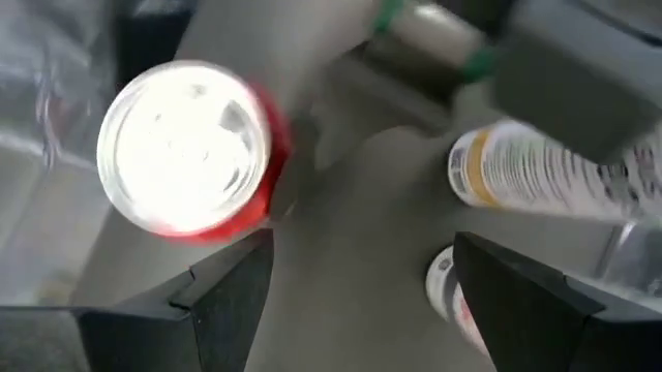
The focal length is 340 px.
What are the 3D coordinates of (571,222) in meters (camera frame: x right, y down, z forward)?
(0.185, 0.026, 0.259)

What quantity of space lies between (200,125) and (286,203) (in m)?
0.040

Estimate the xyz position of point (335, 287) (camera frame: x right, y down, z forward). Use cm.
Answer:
(0.1, 7.0, 23.9)

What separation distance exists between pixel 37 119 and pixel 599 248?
1.366 ft

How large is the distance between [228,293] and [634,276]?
12.96 inches

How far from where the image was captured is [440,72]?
7.9cm

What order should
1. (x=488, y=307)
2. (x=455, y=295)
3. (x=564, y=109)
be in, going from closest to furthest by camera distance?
(x=564, y=109) < (x=488, y=307) < (x=455, y=295)

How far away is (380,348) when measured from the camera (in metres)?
0.242

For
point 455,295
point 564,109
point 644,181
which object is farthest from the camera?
point 455,295

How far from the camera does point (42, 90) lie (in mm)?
217

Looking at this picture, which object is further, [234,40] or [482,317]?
[234,40]

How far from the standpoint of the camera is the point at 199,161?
0.109 metres

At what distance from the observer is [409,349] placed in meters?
0.245

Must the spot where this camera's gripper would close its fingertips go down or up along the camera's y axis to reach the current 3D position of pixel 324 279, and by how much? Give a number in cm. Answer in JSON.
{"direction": "down", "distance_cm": 4.5}

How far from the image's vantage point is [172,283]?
6.8cm

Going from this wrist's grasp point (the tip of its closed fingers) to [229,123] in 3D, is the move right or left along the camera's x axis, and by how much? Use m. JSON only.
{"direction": "left", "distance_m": 0.044}

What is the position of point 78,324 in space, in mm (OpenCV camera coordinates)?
(-27, 14, 35)

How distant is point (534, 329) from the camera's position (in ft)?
0.230

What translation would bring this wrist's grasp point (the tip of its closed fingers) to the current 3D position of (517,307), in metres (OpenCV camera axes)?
(0.032, 0.008, -0.034)

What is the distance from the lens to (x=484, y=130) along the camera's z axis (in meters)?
0.217

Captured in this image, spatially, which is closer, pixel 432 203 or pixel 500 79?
pixel 500 79

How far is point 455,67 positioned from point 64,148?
0.250 metres

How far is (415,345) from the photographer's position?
24.5 centimetres

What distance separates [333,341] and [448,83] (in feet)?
0.689

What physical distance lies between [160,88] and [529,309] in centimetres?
12.0

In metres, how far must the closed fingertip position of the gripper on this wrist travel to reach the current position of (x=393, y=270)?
0.144

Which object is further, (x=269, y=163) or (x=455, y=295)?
(x=455, y=295)
